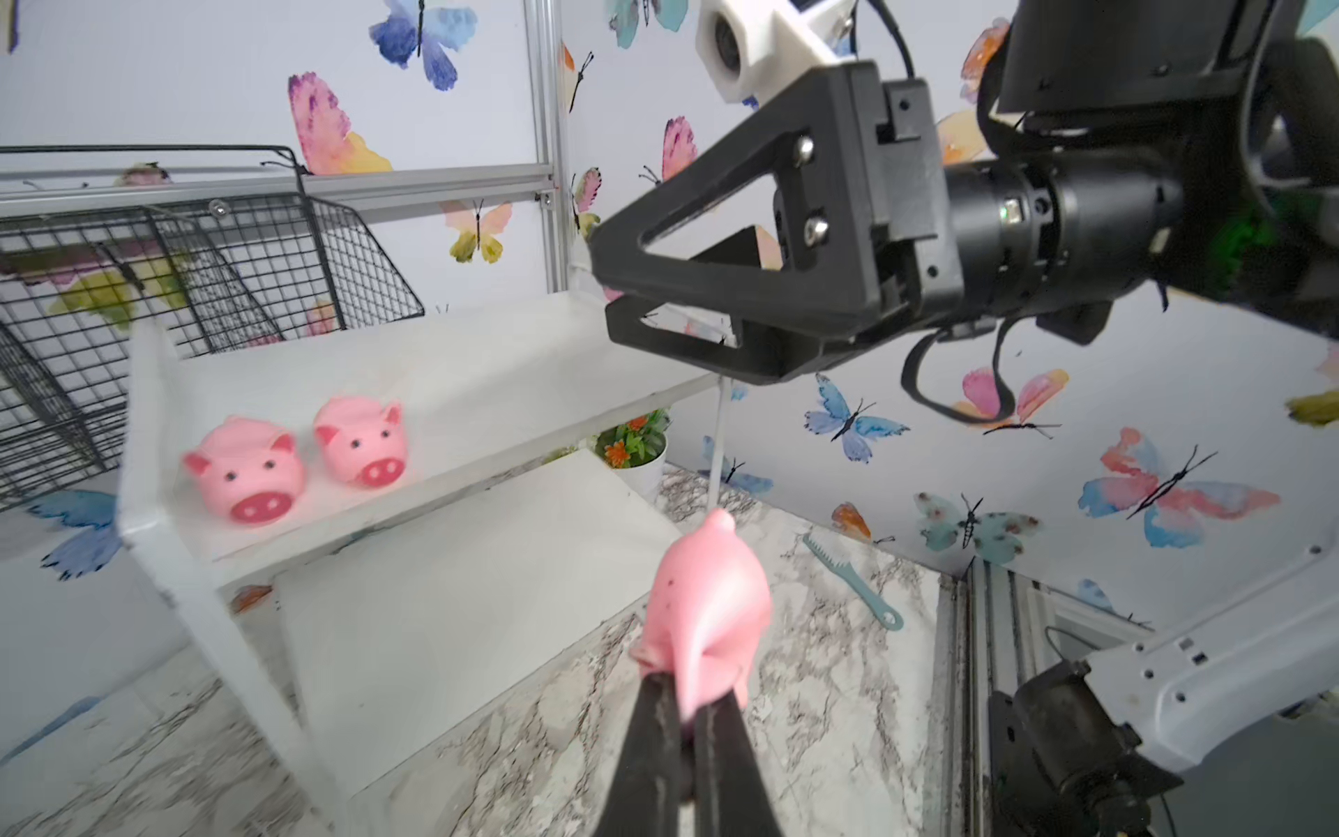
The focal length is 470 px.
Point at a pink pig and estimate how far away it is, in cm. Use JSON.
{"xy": [244, 463], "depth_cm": 17.3}
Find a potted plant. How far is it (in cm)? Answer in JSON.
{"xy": [630, 446], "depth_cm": 59.8}
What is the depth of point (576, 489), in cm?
48.0
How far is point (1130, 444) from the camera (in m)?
0.54
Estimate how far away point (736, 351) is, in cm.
17.5
